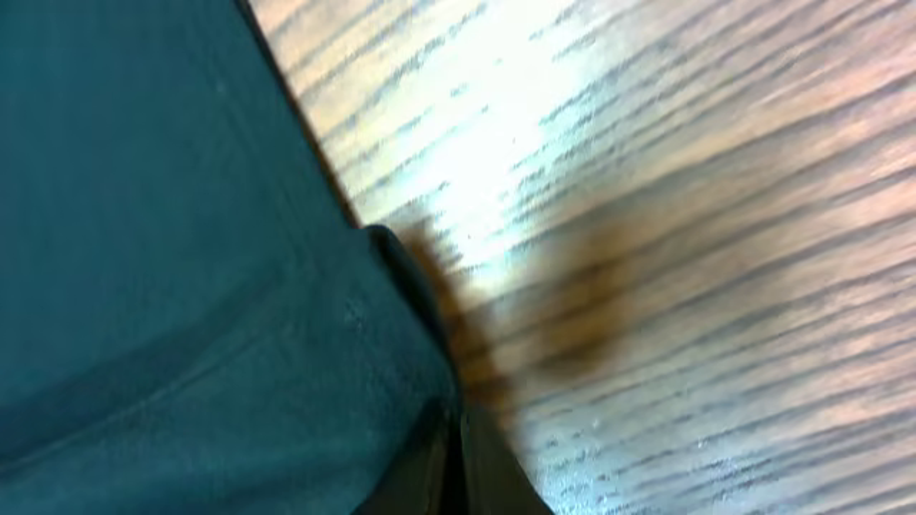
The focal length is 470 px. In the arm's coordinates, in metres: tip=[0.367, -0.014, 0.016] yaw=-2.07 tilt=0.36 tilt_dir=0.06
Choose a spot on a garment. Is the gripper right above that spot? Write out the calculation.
Garment: pixel (226, 371)
Where the gripper would land: (473, 377)
Gap right in the picture ≈ -0.074 m
Gap up in the picture ≈ -0.005 m
Picture right, in the arm's axes = (cos(yaw), sin(yaw)) = (cos(-2.07), sin(-2.07)) = (-0.479, -0.878)
Picture up, in the arm's axes = (-sin(yaw), cos(yaw)) = (0.878, -0.479)
Move = gap right · picture right + gap up · picture up = -0.074 · (-0.479, -0.878) + (-0.005) · (0.878, -0.479) = (0.031, 0.067) m
Goal = tip + move = (0.367, -0.014) + (0.031, 0.067) = (0.398, 0.053) m
Length of the move = √(0.031² + 0.067²) = 0.074 m
Lined up (within 0.02 m)? 0.074 ≥ 0.02, so no
